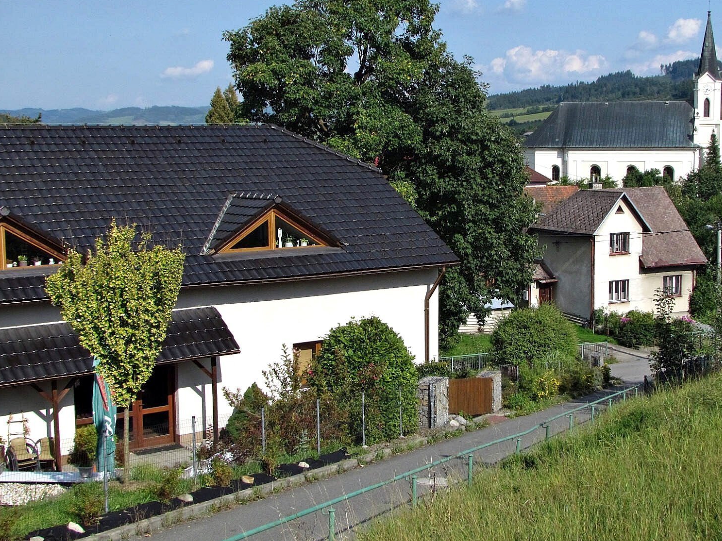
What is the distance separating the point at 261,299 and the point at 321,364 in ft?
6.66

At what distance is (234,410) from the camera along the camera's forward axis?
1747 cm

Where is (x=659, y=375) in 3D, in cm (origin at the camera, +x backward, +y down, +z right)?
(-2239, 282, 797)

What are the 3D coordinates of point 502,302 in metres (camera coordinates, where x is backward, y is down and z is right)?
(-29.30, 1.09, 4.89)

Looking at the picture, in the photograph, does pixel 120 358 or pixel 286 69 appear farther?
pixel 286 69

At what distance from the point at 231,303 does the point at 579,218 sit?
2817 cm

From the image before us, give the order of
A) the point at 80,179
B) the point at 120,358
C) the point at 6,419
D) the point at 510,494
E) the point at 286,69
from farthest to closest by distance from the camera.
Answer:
the point at 286,69 → the point at 80,179 → the point at 6,419 → the point at 120,358 → the point at 510,494

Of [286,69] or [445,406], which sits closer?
[445,406]

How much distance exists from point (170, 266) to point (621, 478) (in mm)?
8080

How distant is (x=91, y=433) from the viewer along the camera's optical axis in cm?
1606

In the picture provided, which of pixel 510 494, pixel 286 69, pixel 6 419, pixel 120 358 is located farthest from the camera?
pixel 286 69

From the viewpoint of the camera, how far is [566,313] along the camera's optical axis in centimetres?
4308

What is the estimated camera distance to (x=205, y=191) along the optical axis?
65.9ft

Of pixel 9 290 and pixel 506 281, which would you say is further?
pixel 506 281

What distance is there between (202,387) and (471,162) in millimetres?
12543

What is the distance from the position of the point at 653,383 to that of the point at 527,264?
764cm

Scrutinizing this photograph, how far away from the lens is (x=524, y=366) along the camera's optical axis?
77.4 ft

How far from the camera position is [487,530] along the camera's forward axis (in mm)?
7294

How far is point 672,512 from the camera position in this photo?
6607mm

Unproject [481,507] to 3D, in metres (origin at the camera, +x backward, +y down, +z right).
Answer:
(-8.18, 2.30, 1.17)

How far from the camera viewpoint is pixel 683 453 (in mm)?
8063

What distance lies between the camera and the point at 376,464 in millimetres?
15610

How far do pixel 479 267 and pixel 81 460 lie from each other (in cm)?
1545
